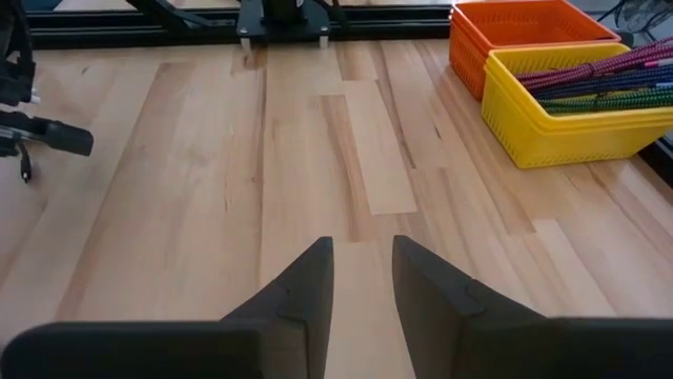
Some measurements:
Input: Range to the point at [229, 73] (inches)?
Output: 16.9
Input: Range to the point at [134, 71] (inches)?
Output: 16.8
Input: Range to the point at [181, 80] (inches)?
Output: 16.4
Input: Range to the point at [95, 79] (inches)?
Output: 16.2
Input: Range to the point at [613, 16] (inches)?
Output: 90.4
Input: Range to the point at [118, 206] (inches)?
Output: 11.5
